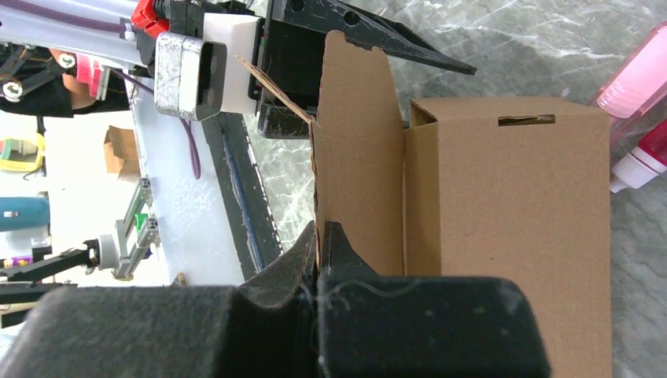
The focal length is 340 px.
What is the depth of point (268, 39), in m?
0.20
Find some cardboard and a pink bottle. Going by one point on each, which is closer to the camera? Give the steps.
Cardboard: at (121, 153), depth ≈ 248.5 cm
Pink bottle: at (635, 90), depth ≈ 17.8 cm
Compare the depths: 17.8 < 248.5
Closer to the camera: pink bottle
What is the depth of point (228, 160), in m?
0.55
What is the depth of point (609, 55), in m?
0.20
